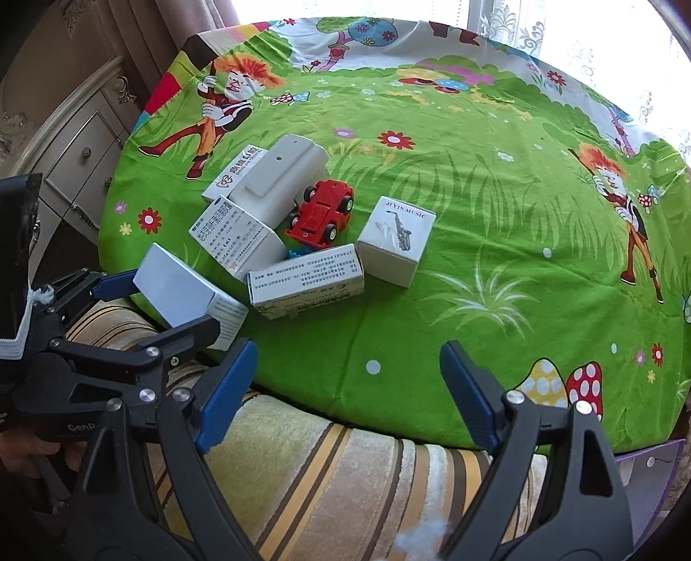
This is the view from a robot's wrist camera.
- the surface at (557,251) z distance from camera (inches): 7.4
- distance camera to the green cartoon cloth near (497,194) (inches): 8.7
- point-to-point distance the surface at (557,251)–the green cartoon cloth near (497,194) (inches): 3.2
- camera range to the surface at (486,98) (inches): 12.1
- depth of the surface at (324,139) (inches): 10.6
